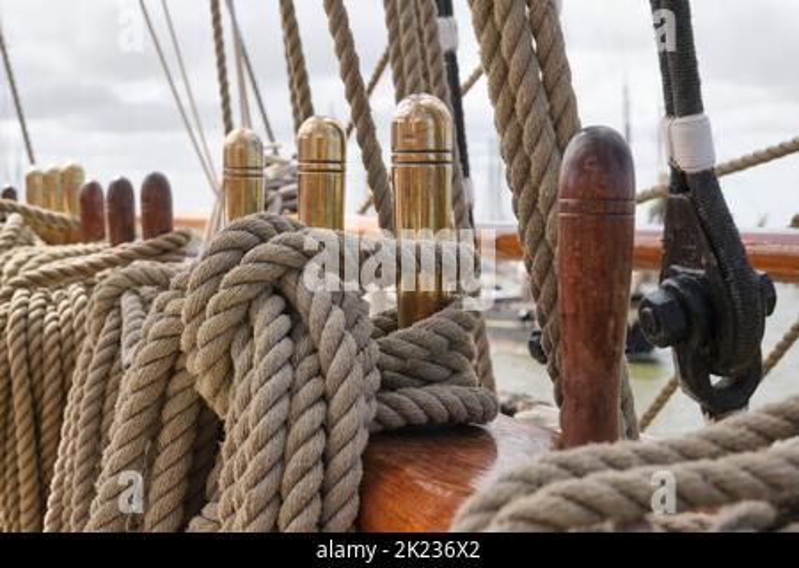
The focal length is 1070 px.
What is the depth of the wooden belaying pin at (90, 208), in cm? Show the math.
Edge pixels: (90, 181), (93, 241)
Physical size ≈ 12.0 cm
Size in pixels = sqrt((93 - 90)^2 + (241 - 181)^2) = 60 px
Depth = focal length * physical size / size in pixels = 1070 * 12.0 / 60 = 214.0 cm
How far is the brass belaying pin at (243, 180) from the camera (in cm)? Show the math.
Edge pixels: (243, 128), (243, 217)
Physical size ≈ 11.0 cm
Size in pixels = 217 - 128 = 89 px
Depth = focal length * physical size / size in pixels = 1070 * 11.0 / 89 = 132.2 cm
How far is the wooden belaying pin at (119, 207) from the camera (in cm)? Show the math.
Edge pixels: (120, 177), (122, 243)
Physical size ≈ 11.1 cm
Size in pixels = sqrt((122 - 120)^2 + (243 - 177)^2) = 66 px
Depth = focal length * physical size / size in pixels = 1070 * 11.1 / 66 = 180.0 cm
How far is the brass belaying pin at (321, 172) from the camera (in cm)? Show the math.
Edge pixels: (321, 116), (321, 227)
Physical size ≈ 12.0 cm
Size in pixels = 227 - 116 = 111 px
Depth = focal length * physical size / size in pixels = 1070 * 12.0 / 111 = 115.7 cm
